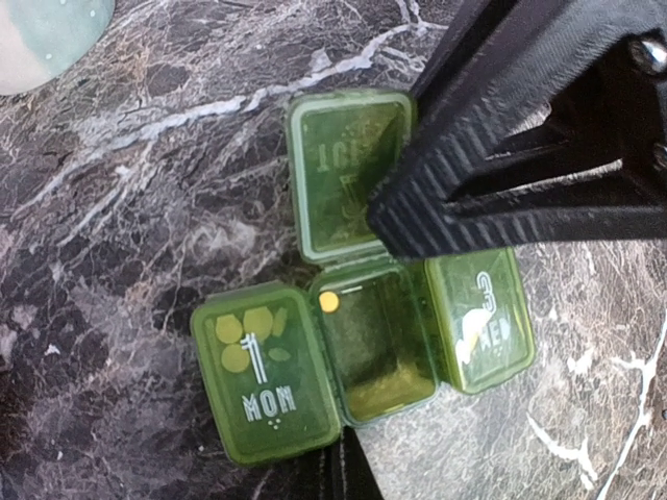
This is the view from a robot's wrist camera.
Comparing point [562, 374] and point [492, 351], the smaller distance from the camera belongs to point [492, 351].
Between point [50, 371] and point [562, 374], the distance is 18.8cm.
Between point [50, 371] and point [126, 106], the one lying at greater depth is point [126, 106].
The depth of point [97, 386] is 8.9cm.
